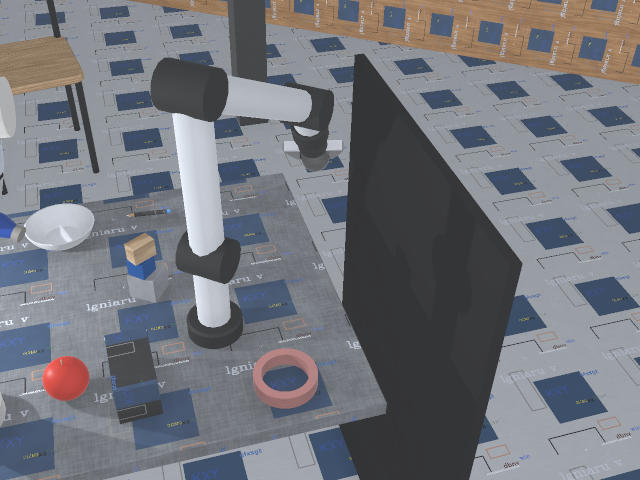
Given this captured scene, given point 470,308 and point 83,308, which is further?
point 83,308

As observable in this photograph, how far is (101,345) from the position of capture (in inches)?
49.97

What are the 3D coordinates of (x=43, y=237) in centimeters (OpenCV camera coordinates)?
(-53.4, -0.5, 147.6)

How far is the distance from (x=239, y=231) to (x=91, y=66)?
9.486 ft

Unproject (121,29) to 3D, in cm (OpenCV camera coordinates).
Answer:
(-114.6, -121.5, 440.9)

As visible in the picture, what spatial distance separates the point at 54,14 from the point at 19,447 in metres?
2.514

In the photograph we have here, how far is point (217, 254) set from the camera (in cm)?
115.4

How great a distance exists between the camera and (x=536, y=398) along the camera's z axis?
2.378m

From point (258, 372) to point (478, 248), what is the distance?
0.391 meters

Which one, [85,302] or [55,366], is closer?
[55,366]

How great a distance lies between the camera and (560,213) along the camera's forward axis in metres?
3.121

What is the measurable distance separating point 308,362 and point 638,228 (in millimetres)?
2258

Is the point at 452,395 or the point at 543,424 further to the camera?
the point at 543,424

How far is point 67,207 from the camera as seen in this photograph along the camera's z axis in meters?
1.507

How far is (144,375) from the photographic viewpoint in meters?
1.126

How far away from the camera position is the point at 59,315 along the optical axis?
1.321 metres

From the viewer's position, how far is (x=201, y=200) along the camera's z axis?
1090 mm

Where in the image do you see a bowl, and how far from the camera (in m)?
(59, 226), 1.503 m
